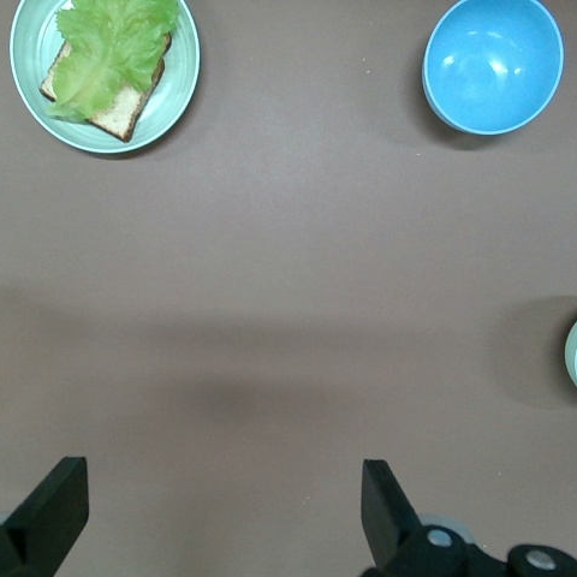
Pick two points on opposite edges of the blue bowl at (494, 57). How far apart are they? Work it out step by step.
True size: about 13.0 cm
Opposite edges: (423, 67), (561, 67)
Size in the image = 561 - 423 = 138 px
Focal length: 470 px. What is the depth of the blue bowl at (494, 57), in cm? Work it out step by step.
Distance from the camera = focal length * true size / size in the image = 470 * 13.0 / 138 = 44.3 cm
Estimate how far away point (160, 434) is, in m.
0.570
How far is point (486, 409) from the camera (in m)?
0.554
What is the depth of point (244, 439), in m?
0.567
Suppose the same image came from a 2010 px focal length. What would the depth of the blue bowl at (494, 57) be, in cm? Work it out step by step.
Distance from the camera = focal length * true size / size in the image = 2010 * 13.0 / 138 = 189.3 cm
